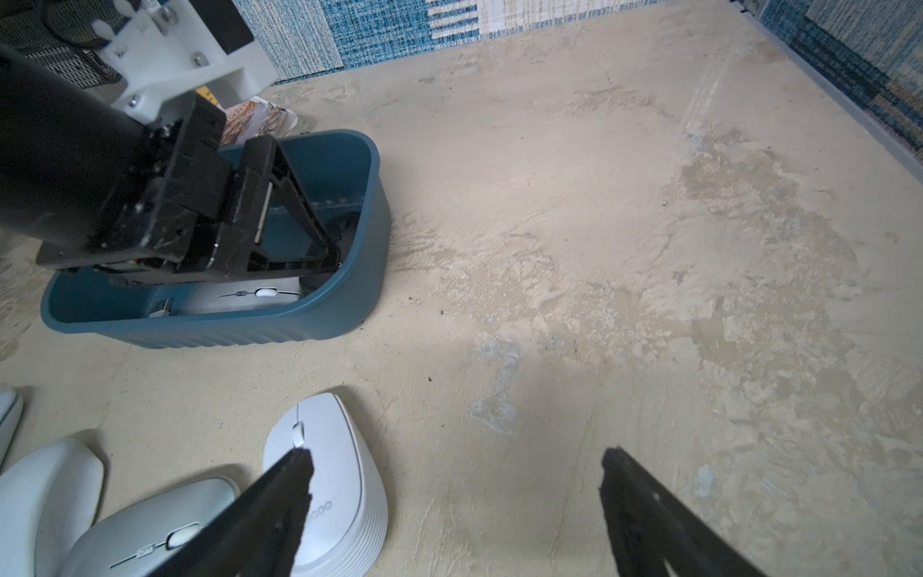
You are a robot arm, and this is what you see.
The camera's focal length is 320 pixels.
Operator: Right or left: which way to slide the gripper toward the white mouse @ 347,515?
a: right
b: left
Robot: b
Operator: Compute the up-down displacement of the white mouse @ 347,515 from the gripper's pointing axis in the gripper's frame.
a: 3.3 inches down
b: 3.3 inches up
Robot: a
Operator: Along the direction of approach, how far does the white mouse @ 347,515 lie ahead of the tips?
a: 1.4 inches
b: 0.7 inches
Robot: a
